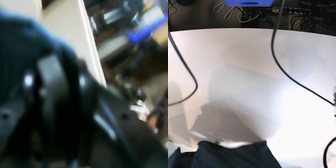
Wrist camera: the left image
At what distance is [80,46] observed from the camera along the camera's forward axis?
23.02 inches

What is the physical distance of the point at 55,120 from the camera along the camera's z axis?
0.098 meters

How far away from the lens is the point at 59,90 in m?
0.099

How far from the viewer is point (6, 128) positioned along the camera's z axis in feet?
0.257

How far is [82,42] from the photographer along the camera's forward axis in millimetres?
594
